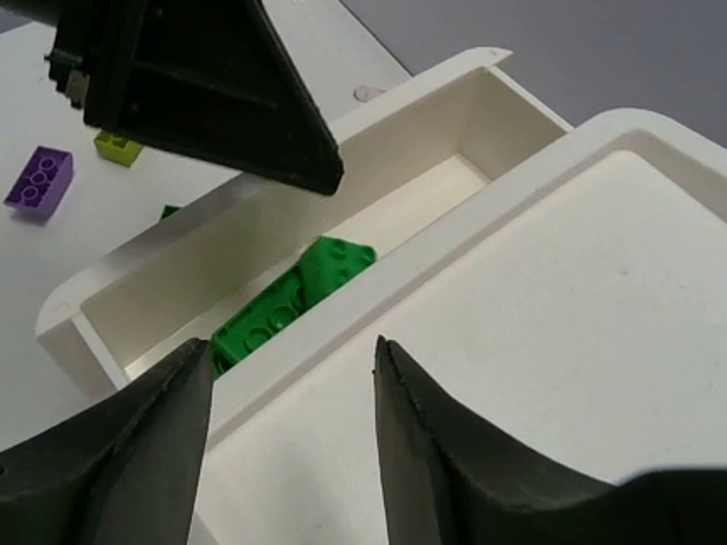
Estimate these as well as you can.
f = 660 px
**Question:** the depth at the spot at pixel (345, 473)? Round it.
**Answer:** 22 centimetres

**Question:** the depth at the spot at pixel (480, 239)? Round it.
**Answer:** 27 centimetres

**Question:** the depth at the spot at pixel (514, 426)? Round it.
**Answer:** 23 centimetres

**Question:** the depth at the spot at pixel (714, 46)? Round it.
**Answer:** 39 centimetres

